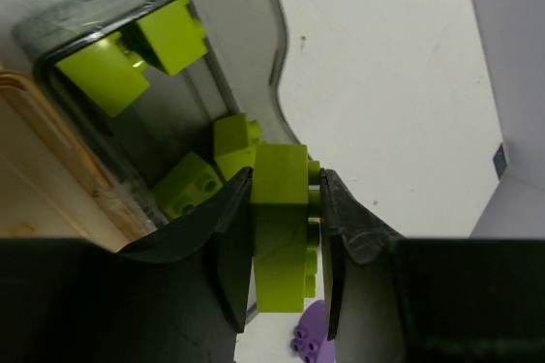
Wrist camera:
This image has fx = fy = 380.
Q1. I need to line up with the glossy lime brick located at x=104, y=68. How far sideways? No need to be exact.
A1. Left 7 cm.

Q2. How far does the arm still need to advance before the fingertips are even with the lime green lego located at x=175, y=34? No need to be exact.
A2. 4 cm.

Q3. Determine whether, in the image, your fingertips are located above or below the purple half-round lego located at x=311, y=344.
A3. Above.

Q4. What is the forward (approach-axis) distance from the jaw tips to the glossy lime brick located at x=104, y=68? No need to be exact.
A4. 2 cm.

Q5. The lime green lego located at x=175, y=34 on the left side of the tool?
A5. Yes.

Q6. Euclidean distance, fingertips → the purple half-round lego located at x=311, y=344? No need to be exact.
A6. 27 cm.

